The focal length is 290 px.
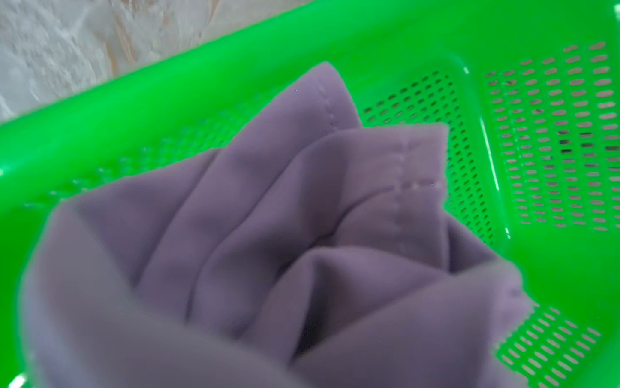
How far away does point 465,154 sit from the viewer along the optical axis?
0.242m

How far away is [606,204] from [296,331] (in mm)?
258

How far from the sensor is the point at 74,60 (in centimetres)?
14.9

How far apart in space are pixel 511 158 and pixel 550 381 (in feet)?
0.486

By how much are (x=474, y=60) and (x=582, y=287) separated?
179 mm

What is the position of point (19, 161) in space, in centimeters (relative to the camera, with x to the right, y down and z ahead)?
(-8.2, -0.9, 7.8)

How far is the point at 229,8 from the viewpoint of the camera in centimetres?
17.6

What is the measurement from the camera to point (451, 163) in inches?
9.43

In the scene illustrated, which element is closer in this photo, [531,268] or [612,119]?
[612,119]

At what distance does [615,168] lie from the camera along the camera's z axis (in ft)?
0.655

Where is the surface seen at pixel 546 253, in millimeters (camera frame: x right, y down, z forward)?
(194, 45, 246)

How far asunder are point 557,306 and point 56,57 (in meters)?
0.363

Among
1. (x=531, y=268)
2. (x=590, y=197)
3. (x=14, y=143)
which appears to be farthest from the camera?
(x=531, y=268)

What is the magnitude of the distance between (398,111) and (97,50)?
0.190 metres

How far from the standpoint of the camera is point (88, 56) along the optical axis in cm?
15.1

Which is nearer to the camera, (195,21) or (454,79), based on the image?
(195,21)

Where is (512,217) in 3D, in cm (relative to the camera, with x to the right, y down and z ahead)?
(17.7, 1.9, 26.2)

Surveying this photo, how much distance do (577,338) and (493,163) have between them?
0.129m

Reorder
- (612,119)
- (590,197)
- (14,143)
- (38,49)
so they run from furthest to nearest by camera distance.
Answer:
1. (590,197)
2. (612,119)
3. (38,49)
4. (14,143)

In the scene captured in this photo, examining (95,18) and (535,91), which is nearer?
(95,18)

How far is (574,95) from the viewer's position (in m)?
0.197

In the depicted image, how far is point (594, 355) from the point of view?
0.657 ft

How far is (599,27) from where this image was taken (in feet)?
0.567
